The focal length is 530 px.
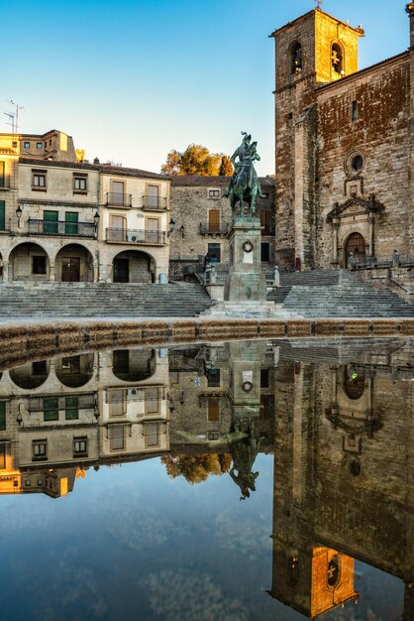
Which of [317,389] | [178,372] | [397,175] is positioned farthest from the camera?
[397,175]

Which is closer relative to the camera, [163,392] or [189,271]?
[163,392]

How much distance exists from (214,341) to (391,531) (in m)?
9.47

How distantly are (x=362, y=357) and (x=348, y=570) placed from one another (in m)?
6.96

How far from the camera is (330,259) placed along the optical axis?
32.1 m

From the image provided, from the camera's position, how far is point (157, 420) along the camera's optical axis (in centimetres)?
436

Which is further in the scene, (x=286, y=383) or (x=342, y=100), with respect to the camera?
(x=342, y=100)

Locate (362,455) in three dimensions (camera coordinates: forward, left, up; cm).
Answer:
(331, -97, -90)

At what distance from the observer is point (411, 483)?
2854mm

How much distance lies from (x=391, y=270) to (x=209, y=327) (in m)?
13.6

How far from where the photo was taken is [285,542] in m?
2.24

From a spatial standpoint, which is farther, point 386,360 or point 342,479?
point 386,360

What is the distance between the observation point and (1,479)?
293 centimetres

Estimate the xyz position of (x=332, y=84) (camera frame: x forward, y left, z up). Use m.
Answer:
(31.59, -7.45, 13.40)

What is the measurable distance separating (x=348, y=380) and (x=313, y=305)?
1442 centimetres

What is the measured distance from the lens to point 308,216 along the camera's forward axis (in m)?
32.8

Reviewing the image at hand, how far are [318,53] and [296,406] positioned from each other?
110 ft

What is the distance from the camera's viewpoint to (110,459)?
331 cm

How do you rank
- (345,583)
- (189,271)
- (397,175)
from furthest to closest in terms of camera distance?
1. (189,271)
2. (397,175)
3. (345,583)

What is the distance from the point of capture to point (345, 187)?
3131 centimetres

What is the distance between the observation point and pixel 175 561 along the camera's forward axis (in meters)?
2.03

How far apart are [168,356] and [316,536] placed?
21.5 ft

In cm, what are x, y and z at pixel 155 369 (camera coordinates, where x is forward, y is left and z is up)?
(719, 69, -80)
